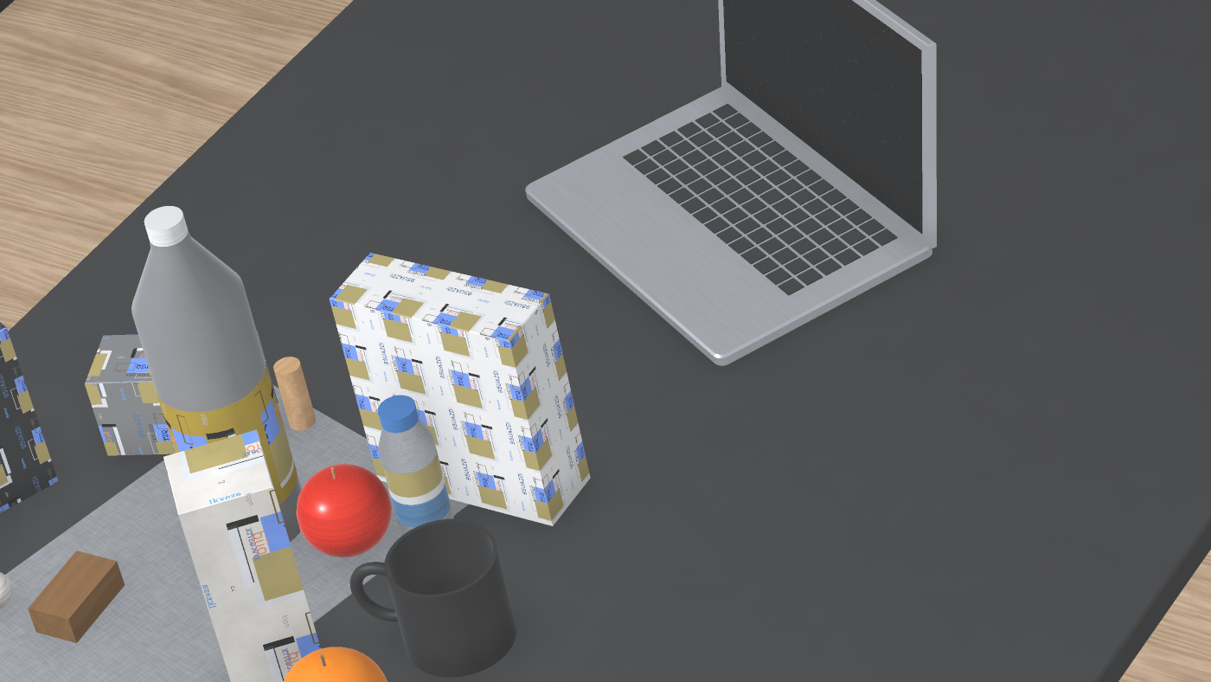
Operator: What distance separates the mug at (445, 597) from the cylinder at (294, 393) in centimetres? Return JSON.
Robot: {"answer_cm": 35}
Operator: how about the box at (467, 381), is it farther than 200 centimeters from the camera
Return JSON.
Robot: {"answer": true}
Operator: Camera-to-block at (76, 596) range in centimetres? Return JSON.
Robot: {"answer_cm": 309}
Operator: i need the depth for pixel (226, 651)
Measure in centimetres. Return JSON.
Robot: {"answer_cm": 295}
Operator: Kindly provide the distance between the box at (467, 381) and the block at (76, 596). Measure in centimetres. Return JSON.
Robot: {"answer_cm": 36}
